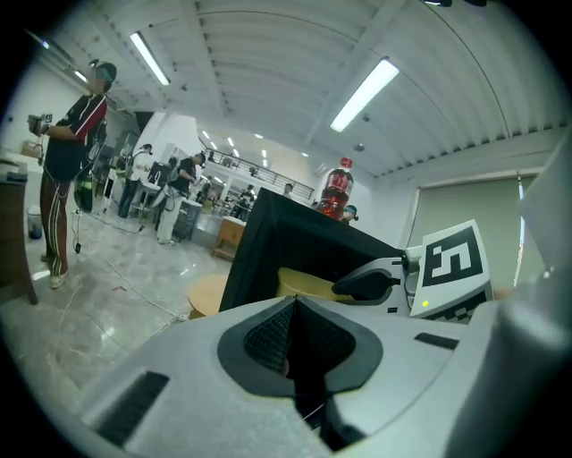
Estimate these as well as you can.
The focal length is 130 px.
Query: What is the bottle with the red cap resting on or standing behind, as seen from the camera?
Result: The bottle appears at the upper edge of a large black object.
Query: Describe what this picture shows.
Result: A fisheye view from a gripper shows its dark jaws up close, a large black object, a bottle with a red cap and a second gripper with a black-and-white marker, with several people standing in a big white room behind.
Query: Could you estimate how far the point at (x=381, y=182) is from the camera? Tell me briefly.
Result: About 2.63 m from the camera.
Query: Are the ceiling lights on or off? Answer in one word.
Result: On
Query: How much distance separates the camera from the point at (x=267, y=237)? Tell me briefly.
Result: Roughly 0.18 m.
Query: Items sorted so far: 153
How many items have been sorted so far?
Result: 153 items
